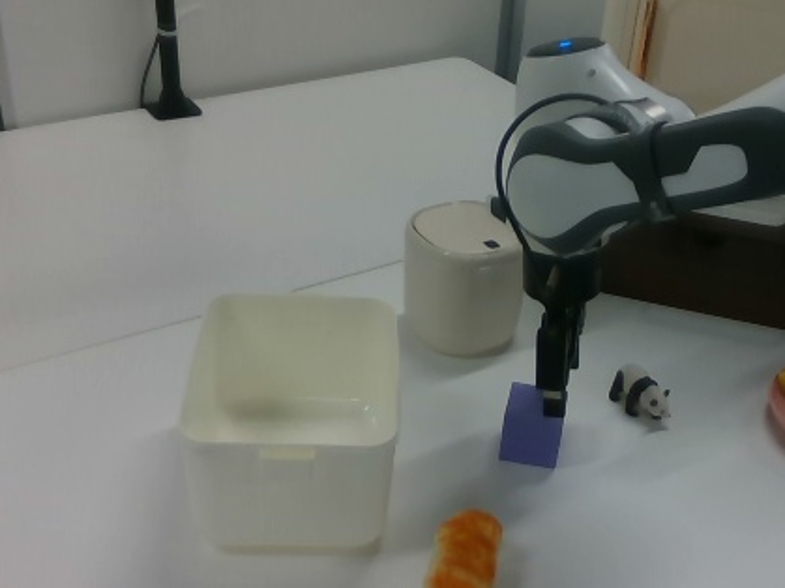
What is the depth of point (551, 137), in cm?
86.1
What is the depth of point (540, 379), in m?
1.049
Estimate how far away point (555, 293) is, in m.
1.041
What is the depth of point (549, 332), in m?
1.033
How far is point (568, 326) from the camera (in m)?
1.057
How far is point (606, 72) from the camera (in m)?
0.932
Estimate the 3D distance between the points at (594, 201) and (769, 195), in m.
0.132
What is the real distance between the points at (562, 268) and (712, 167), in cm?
28.0
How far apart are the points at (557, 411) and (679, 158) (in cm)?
36.3
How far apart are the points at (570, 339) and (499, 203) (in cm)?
14.5
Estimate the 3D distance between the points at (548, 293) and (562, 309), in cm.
2.1
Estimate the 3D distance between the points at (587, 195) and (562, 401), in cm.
29.5
